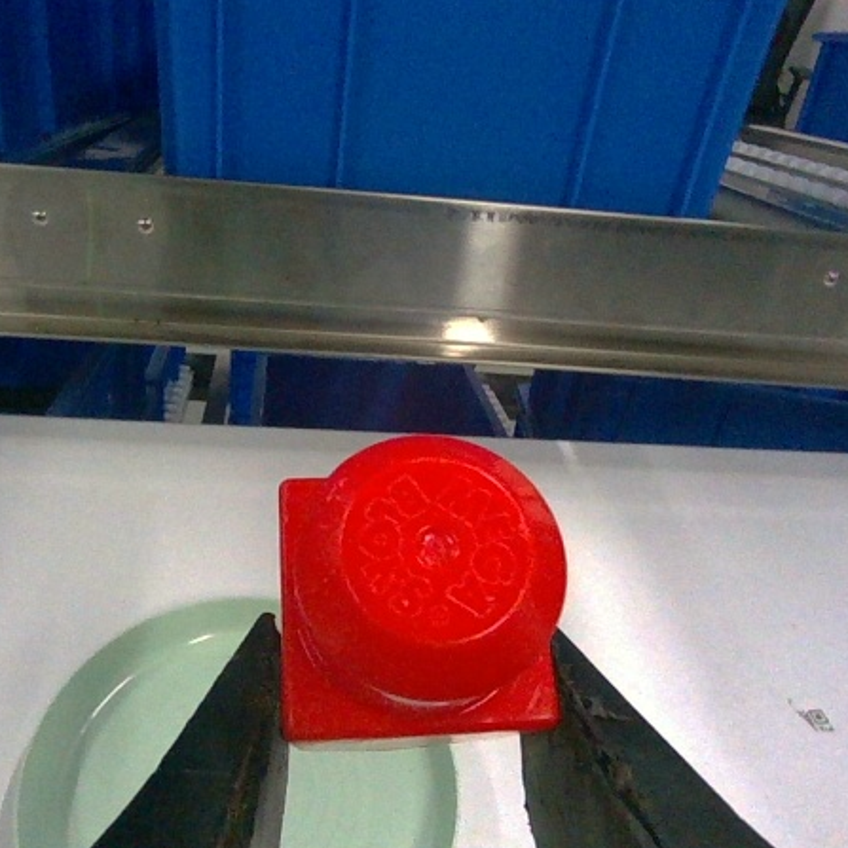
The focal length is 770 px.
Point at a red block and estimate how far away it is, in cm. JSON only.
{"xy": [418, 589], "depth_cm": 7.4}
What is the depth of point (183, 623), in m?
0.375
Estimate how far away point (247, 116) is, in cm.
39.3
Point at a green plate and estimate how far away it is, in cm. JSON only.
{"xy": [120, 754], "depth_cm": 32.9}
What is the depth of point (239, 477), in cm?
48.9
